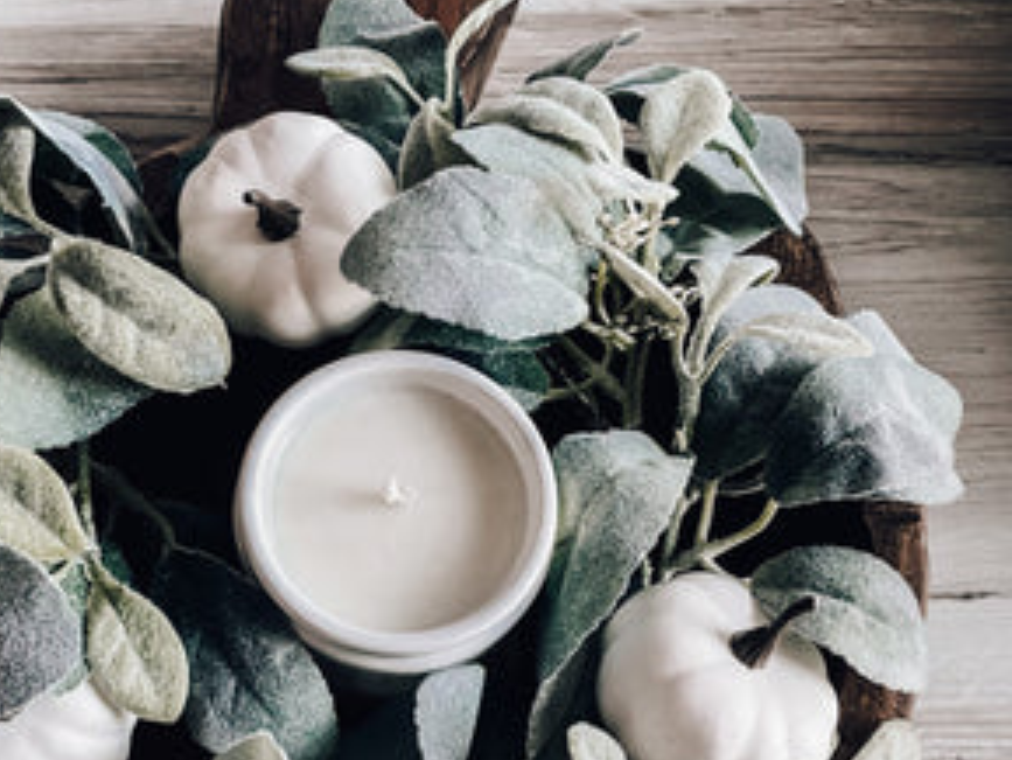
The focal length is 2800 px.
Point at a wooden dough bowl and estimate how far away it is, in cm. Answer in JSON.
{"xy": [260, 82], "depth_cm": 78.8}
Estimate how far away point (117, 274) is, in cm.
66.6
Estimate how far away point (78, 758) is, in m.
0.677
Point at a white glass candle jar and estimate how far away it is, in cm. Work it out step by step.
Pixel: (397, 513)
Endpoints: (313, 376), (484, 649)
Size in the image = sqrt((484 - 313)**2 + (649 - 376)**2) = 322 px
Real size ~ 7.9 cm
Distance from the camera = focal length * real size / size in the image = 2800 * 7.9 / 322 = 68.7 cm
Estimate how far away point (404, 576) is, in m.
0.680
